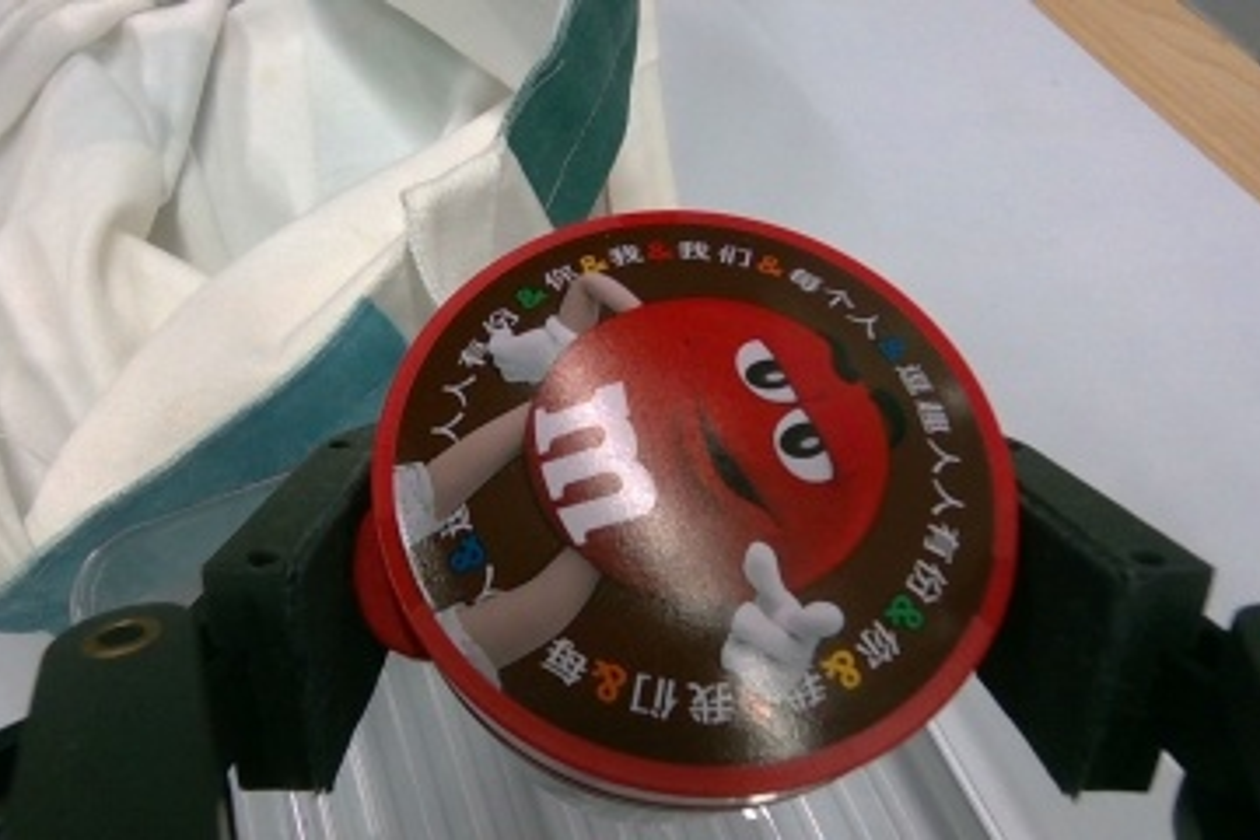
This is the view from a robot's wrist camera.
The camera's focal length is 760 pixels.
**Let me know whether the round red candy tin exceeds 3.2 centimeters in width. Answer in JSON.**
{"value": true}

